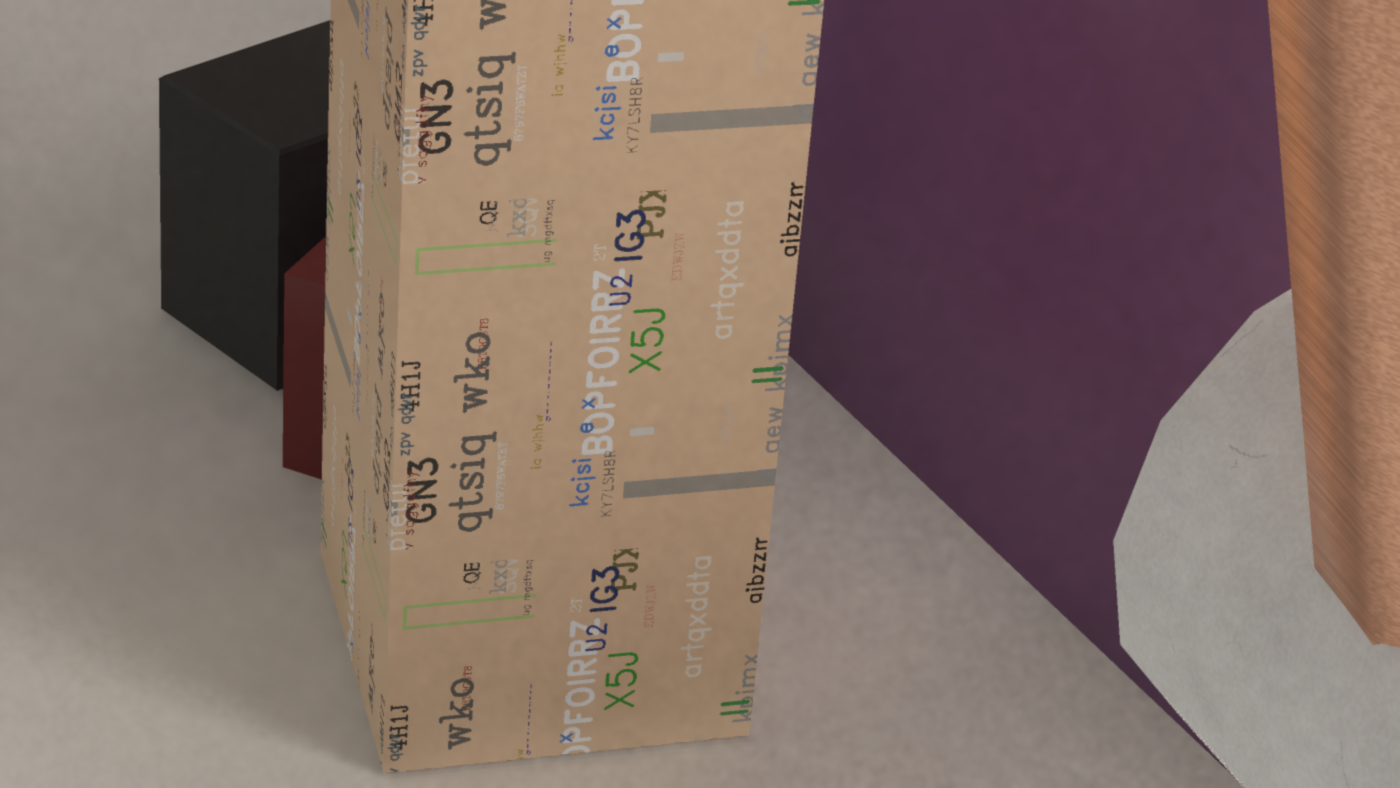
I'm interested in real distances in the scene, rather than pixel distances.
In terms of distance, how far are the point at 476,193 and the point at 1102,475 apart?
0.155m

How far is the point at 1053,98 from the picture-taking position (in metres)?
0.660

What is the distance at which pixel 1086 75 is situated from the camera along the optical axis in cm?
64.9

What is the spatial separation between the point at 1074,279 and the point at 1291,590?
21.6 centimetres

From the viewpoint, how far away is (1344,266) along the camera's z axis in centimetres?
40.5

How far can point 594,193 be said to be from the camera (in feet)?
1.915

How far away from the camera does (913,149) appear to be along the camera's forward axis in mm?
706

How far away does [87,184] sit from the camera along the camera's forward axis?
80.9cm

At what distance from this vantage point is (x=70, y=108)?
0.838m

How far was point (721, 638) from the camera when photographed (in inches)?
25.27

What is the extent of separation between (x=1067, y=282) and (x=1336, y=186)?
270 mm

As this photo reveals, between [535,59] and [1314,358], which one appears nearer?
[1314,358]

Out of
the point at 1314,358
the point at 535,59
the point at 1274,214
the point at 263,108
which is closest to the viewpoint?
the point at 1314,358

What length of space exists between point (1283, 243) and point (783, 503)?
148 millimetres

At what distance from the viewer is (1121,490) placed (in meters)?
0.669

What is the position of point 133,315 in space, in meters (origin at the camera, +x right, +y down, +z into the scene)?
(-0.121, -0.017, 0.764)

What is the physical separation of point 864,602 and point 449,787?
100 mm

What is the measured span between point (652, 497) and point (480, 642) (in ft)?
0.133

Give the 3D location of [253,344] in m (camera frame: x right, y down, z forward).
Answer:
(-0.093, -0.010, 0.742)

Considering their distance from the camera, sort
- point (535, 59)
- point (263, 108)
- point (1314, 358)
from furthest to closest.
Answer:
1. point (263, 108)
2. point (535, 59)
3. point (1314, 358)

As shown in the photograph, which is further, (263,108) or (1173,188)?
(263,108)

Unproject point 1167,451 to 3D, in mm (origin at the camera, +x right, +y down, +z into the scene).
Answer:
(63, 8, 479)

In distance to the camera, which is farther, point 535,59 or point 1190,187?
point 1190,187
